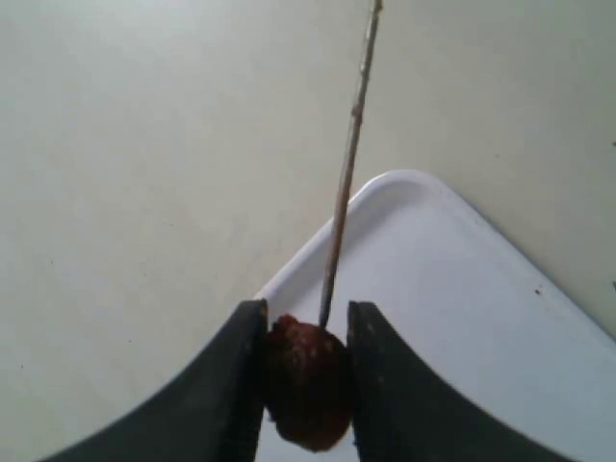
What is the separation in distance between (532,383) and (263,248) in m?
0.158

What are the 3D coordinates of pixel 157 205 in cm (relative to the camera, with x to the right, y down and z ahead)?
(-10.0, -0.3, 31.8)

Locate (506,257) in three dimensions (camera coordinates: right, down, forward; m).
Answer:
(0.097, 0.023, 0.231)

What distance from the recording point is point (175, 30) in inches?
12.46

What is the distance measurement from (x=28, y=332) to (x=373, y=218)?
0.923 feet

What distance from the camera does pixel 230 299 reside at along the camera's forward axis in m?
0.295

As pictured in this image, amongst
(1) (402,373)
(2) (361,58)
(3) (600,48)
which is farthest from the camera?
(2) (361,58)

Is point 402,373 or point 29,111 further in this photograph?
point 29,111

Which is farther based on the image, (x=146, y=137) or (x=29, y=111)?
(x=29, y=111)

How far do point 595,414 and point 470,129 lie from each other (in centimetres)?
14.5

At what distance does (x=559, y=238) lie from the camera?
0.227 metres

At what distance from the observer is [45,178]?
1.177ft

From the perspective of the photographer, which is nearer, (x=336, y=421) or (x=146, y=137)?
(x=336, y=421)

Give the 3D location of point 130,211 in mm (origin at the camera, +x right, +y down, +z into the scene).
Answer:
(-121, 1, 327)

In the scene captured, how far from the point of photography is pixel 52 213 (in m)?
0.355

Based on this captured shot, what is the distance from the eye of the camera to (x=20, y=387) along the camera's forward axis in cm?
36.3

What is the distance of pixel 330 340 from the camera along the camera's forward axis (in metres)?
0.109

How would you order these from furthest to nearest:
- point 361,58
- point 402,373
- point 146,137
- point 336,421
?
point 146,137 > point 361,58 > point 336,421 > point 402,373

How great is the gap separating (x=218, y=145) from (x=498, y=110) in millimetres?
164

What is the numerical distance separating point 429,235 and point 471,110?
6.7 centimetres

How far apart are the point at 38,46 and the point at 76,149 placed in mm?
90

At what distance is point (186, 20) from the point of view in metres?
0.313

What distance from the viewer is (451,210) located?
241 mm
